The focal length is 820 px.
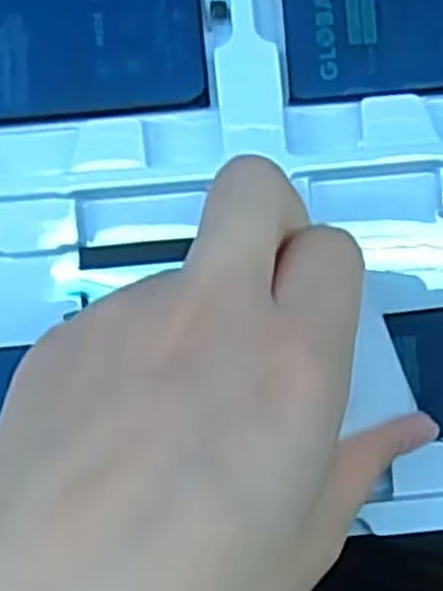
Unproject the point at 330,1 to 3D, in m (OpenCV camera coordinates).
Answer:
(0.032, -0.085, 0.242)

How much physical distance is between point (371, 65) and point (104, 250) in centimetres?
9.6

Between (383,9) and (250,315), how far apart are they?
0.379ft

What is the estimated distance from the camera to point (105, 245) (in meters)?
0.250

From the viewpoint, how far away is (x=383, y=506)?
0.772ft

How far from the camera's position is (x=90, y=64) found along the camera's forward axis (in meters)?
0.247

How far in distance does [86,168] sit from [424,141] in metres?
0.099

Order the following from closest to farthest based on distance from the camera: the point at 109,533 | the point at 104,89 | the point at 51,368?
the point at 109,533
the point at 51,368
the point at 104,89

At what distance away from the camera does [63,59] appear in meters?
0.248

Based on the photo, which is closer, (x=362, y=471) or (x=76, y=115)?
(x=362, y=471)

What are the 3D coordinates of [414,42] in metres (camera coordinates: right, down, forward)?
(0.057, -0.074, 0.241)

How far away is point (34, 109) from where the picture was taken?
0.817 ft

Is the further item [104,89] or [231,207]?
[104,89]

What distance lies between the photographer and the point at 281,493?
0.172 metres

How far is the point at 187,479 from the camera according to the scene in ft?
0.542

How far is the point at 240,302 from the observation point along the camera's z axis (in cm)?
18.0

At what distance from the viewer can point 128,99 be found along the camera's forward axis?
0.809 ft

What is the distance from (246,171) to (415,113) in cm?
6.6

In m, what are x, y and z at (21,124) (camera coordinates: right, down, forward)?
(-0.057, -0.049, 0.250)

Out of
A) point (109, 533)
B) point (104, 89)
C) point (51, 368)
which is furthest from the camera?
point (104, 89)

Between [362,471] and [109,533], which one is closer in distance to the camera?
[109,533]

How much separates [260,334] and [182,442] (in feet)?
0.093

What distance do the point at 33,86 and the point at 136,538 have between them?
5.66 inches
